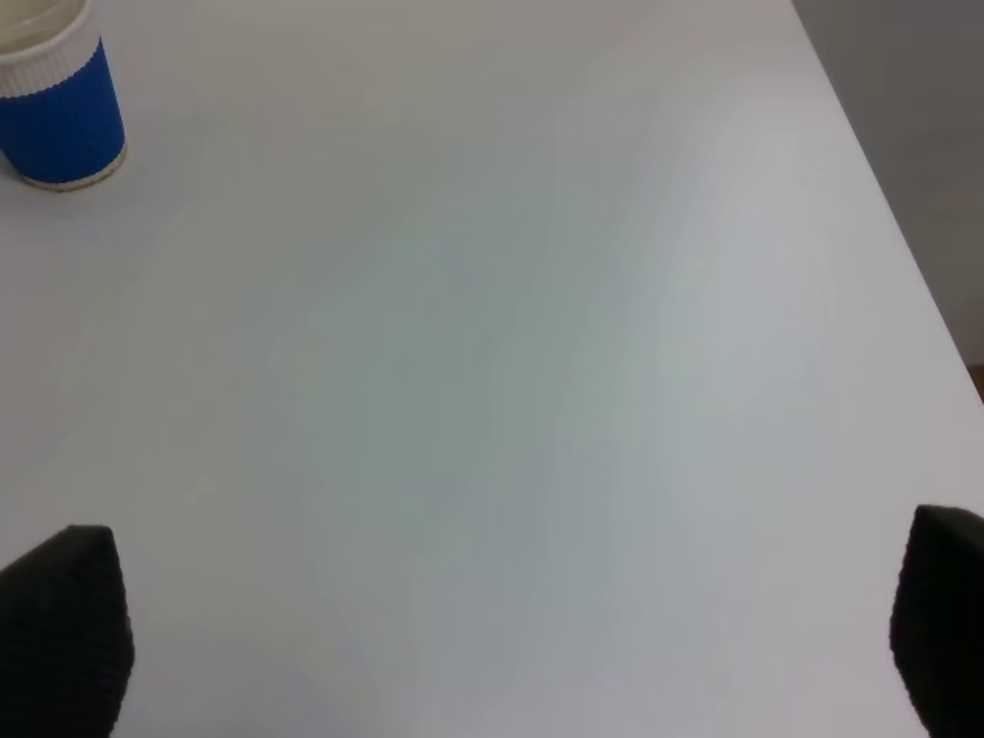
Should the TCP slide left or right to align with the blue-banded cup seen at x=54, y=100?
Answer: left
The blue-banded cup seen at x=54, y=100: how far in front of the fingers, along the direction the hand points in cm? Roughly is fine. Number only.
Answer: 33
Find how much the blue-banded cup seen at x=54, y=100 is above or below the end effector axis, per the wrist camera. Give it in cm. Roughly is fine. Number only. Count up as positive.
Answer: 3
